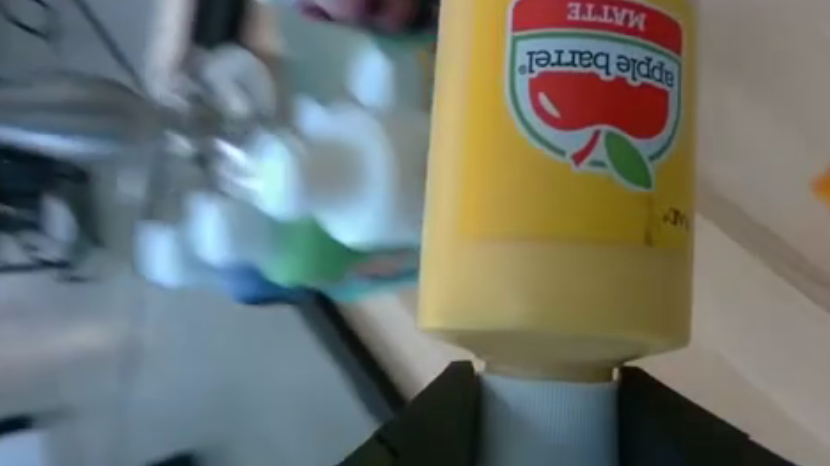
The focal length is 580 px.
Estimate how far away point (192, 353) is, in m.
2.782
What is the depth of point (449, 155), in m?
0.094
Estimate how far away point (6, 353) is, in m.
5.238
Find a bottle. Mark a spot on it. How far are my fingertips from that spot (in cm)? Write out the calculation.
Where the fingertips would meet: at (544, 389), depth ~ 11.0 cm
Bottle: at (554, 277), depth ~ 8.5 cm
Forward = object depth - fingertip depth = 8.5 - 11.0 = -2.5 cm
Right of the fingertips ~ -0.1 cm
Down from the fingertips ~ -2.1 cm
Total distance = sqrt(forward**2 + right**2 + down**2) = sqrt((-2.5)**2 + (-0.1)**2 + (-2.1)**2) = 3.3 cm
